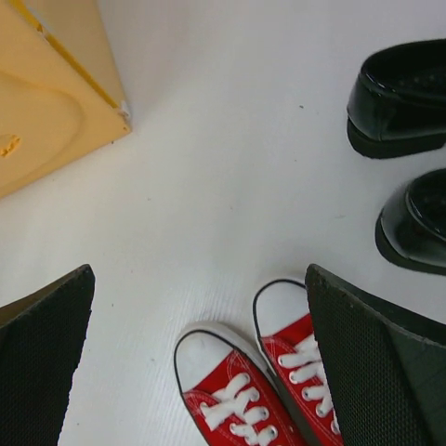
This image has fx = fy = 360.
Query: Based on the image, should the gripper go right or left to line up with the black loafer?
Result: right
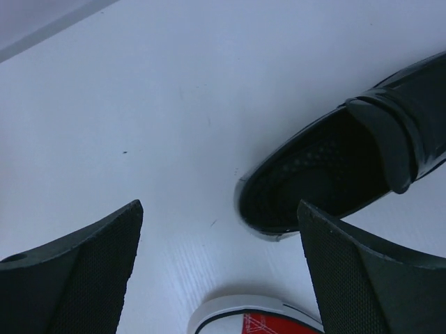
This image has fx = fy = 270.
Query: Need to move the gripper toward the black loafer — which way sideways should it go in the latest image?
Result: right
